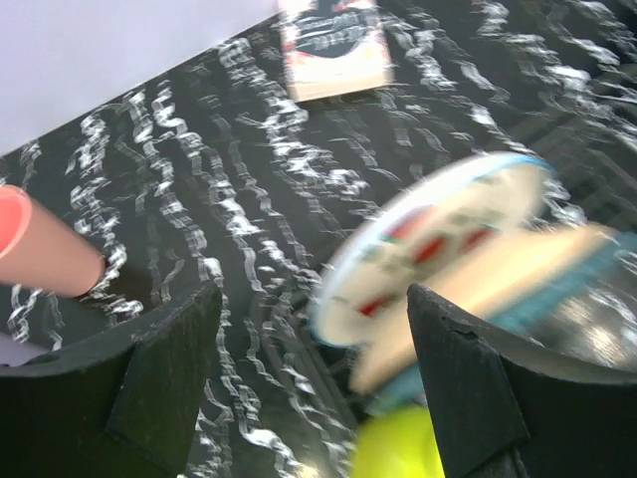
Report the distance the salmon-pink cup near [47, 258] lies ahead of the fingertips along the gripper's heading.
Answer:
15.0 cm
Right or left: which way to slide the gripper toward the salmon-pink cup near [47, 258]?
Answer:
Left
